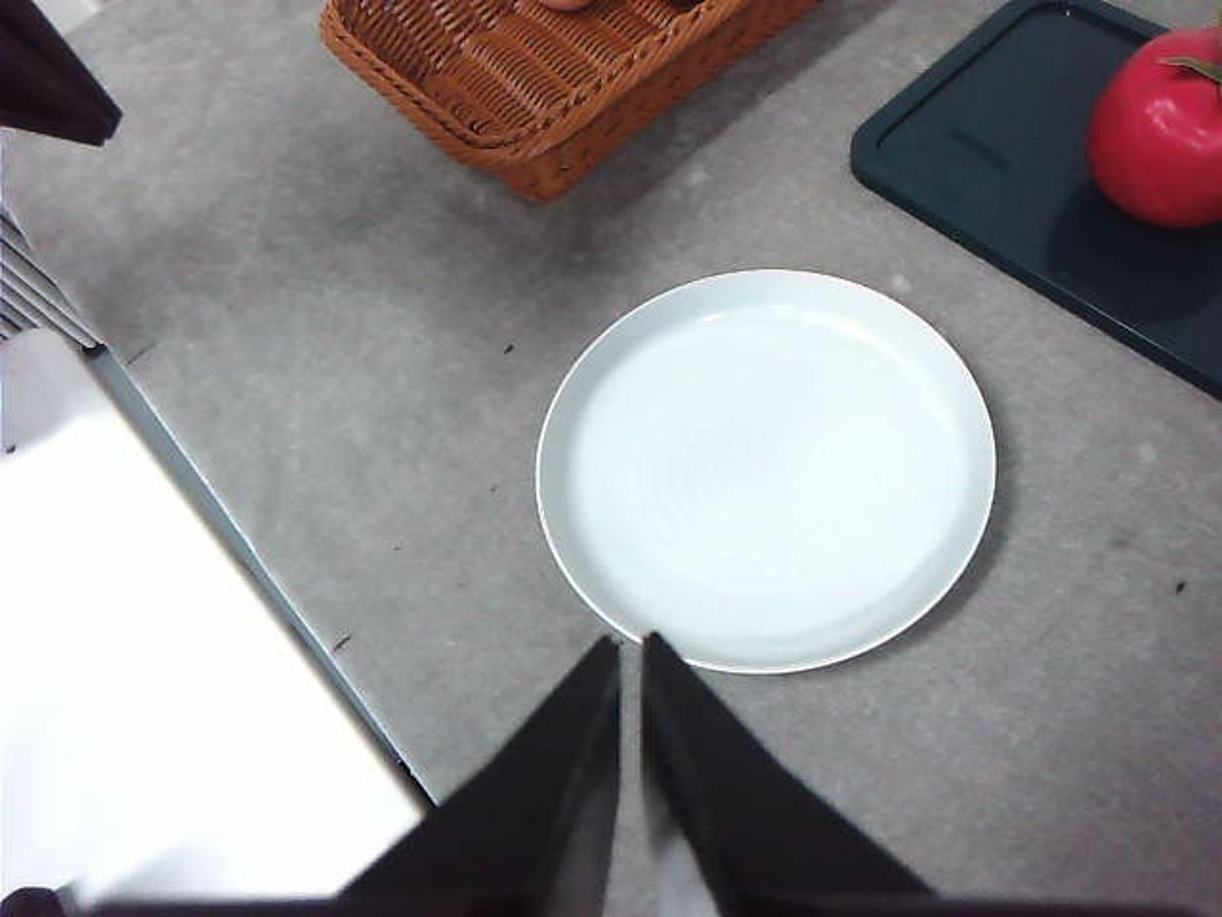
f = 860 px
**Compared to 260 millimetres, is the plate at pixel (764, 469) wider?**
No

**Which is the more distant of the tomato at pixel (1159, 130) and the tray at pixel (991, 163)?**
tray

